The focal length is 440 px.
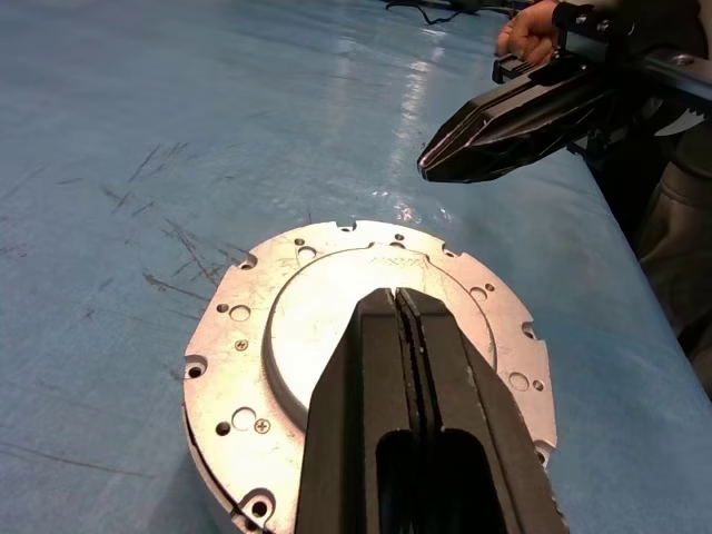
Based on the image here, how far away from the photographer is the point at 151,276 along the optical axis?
168mm

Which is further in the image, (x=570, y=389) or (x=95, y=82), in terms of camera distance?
(x=95, y=82)

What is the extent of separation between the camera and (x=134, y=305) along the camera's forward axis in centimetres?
15.6

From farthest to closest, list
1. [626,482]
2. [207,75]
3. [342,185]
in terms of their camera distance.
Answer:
[207,75] > [342,185] > [626,482]

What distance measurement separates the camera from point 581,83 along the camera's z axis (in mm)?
155

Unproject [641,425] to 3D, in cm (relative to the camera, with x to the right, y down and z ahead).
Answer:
(10.2, 5.5, 15.5)

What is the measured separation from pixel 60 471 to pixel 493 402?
0.11 metres

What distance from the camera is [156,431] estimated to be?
12.4 cm

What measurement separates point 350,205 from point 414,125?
0.12 metres

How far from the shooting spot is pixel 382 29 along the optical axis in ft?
1.67

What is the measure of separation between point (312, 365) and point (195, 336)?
31 mm

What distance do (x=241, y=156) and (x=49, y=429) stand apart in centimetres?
16.9

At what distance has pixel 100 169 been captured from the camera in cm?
21.5

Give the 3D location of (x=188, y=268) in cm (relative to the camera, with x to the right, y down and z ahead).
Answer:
(-6.7, -0.1, 17.5)

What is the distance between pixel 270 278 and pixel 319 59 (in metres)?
0.33

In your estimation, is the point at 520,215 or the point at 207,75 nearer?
the point at 520,215

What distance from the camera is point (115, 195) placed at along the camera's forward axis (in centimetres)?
20.2

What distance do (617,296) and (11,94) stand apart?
354 mm

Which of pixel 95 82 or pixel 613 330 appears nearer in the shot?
pixel 613 330

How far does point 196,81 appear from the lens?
0.31 m

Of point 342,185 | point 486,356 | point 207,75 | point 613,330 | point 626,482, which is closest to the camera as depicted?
point 486,356

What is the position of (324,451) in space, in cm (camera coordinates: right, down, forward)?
(-0.4, 2.4, 5.9)

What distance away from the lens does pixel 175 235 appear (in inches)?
7.42
